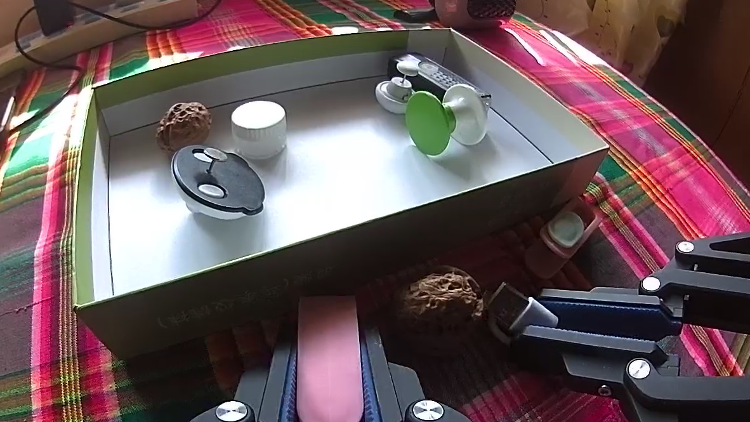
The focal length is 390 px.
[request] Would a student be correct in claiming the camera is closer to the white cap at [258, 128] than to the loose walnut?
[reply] no
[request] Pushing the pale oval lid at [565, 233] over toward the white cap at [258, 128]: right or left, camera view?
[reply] left
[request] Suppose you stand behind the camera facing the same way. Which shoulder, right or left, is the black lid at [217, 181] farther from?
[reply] right
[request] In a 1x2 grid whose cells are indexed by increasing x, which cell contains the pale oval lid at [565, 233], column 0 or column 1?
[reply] column 1
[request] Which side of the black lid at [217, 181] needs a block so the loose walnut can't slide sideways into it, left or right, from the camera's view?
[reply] right
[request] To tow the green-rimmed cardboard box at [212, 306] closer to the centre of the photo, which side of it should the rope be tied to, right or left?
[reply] right
